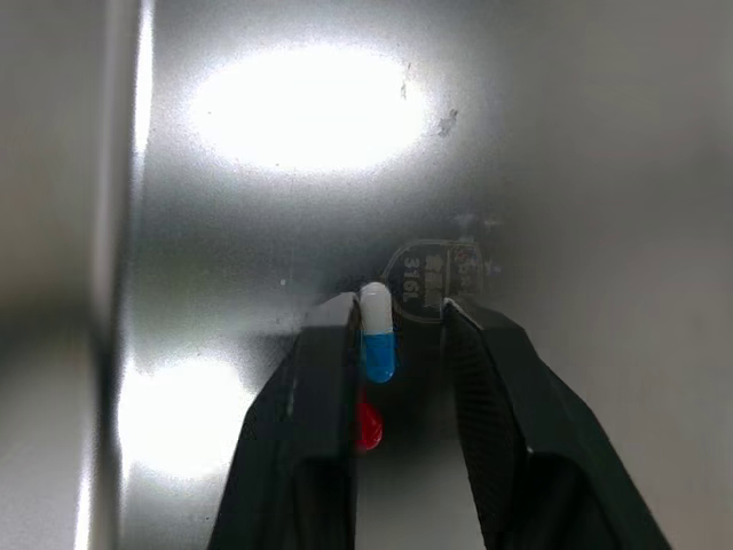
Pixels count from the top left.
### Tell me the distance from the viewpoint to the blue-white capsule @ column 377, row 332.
3.9 inches

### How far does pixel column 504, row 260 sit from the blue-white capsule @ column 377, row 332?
1.5 inches

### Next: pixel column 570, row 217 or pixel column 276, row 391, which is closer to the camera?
pixel column 276, row 391

